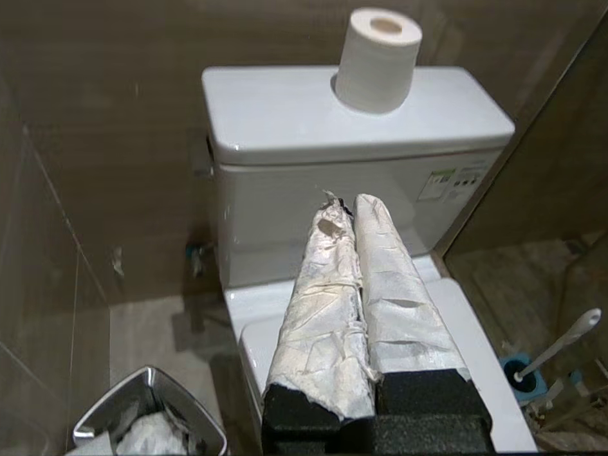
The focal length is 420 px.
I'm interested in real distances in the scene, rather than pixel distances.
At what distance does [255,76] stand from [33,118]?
0.357m

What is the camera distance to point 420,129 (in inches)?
21.52

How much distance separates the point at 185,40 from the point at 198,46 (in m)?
0.020

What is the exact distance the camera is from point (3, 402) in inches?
18.84

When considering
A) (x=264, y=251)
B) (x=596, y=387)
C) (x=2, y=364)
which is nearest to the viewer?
(x=2, y=364)

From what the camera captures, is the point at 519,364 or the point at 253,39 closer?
the point at 253,39

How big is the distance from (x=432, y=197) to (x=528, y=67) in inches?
16.09

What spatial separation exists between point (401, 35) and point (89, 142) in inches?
20.79

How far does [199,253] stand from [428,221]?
0.553 meters

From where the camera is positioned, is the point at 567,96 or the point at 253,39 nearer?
the point at 253,39

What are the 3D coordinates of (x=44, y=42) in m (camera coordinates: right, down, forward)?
(-0.345, -0.248, 0.562)

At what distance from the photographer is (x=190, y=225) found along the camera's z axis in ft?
3.124

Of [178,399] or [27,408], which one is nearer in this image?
[27,408]

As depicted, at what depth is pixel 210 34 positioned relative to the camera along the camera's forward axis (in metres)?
0.619

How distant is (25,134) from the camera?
649 millimetres

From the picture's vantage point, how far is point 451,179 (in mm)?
622

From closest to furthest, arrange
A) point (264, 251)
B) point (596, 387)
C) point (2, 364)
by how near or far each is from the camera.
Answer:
point (2, 364), point (264, 251), point (596, 387)

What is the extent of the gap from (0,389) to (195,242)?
0.558m

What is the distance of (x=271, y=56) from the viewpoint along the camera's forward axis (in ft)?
2.225

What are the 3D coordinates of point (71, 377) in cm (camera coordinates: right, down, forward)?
(-41.3, 26.7, 73.9)

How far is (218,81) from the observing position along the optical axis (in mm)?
545

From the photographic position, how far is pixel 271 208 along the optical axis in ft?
1.833

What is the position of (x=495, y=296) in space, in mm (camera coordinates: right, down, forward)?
(560, 200, 1210)
